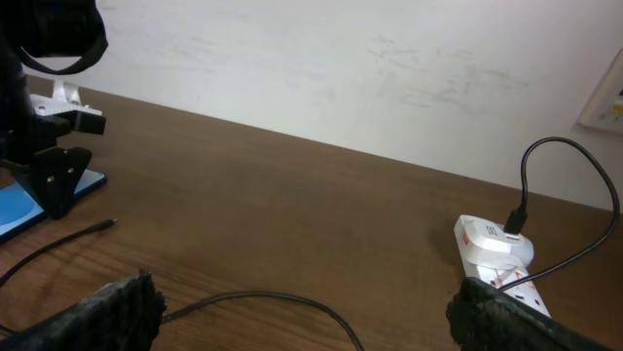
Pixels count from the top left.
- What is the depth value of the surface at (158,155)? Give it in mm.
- 491 mm.
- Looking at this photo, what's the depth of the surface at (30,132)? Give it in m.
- 0.289 m.
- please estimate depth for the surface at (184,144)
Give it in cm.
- 53.8 cm.
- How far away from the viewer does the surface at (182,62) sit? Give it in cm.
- 62.4 cm.
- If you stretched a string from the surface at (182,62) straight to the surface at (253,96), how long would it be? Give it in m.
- 0.157 m.
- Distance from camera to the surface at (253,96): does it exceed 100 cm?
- No.
